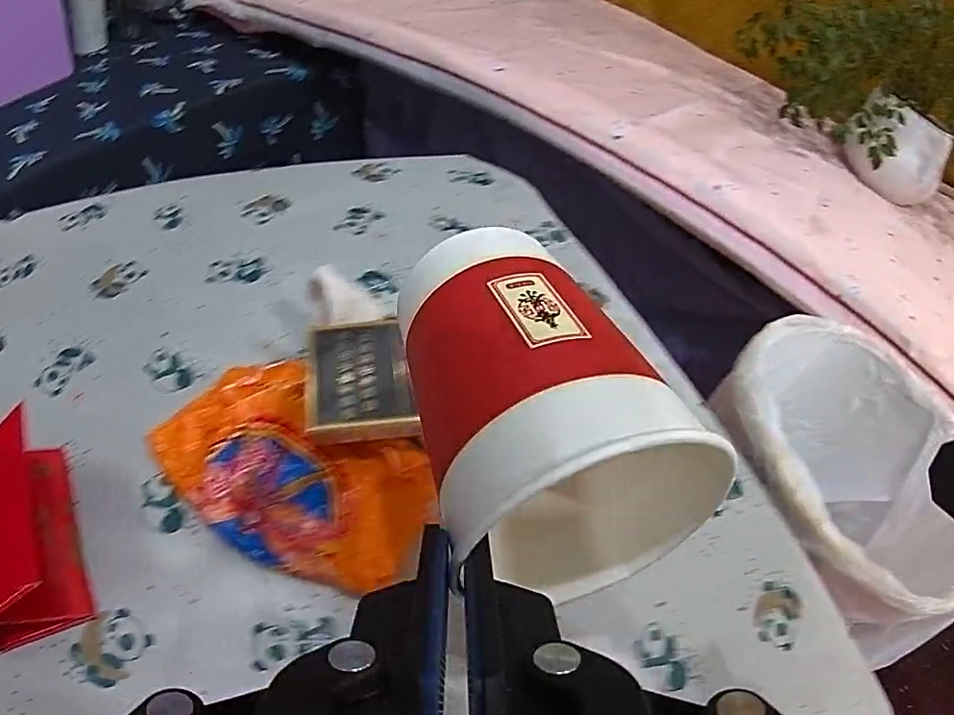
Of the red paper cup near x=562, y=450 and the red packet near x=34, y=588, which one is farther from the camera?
The red packet.
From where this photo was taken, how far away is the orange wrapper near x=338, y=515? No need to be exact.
Roughly 24 cm.
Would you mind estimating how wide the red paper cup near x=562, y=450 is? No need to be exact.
Roughly 5 cm.
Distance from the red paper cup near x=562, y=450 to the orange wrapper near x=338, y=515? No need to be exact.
Roughly 16 cm.
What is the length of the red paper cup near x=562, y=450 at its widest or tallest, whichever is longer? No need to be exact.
Roughly 10 cm.
